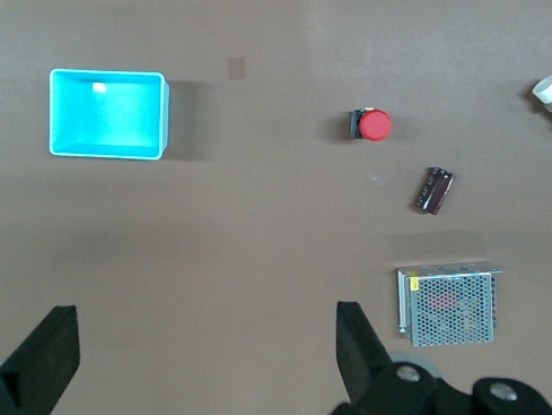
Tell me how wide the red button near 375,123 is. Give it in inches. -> 1.5 in
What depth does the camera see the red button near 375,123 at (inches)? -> 20.6 in
